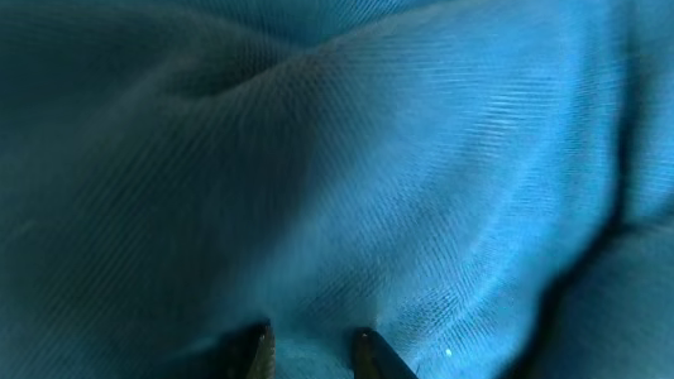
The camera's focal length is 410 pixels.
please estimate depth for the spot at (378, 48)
88 mm.
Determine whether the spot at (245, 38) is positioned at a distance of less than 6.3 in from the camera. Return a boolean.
True
